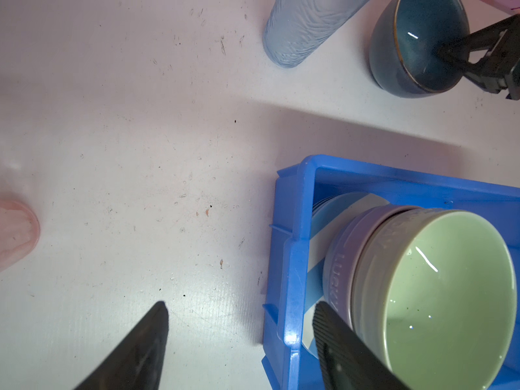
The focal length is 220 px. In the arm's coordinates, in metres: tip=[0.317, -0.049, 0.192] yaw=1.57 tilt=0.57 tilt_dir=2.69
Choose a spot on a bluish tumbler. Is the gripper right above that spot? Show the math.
Bluish tumbler: at (303, 22)
Going straight down, the gripper lands at: (199, 242)
Offset right in the picture ~ 0.096 m
Offset up in the picture ~ 0.218 m
Picture right, in the arm's axes = (cos(yaw), sin(yaw)) = (cos(1.57), sin(1.57)) = (0.001, 1.000)
Picture up, in the arm's axes = (-sin(yaw), cos(yaw)) = (-1.000, 0.001)
Move = offset right * picture right + offset up * picture up = 0.096 * (0.001, 1.000) + 0.218 * (-1.000, 0.001) = (-0.218, 0.096) m
Target = tip + move = (0.317, -0.049) + (-0.218, 0.096) = (0.099, 0.047) m
Distance to move = sqrt((-0.218)**2 + 0.096**2) = 0.238 m
Lined up (within 0.02 m)? 0.238 >= 0.02, so no
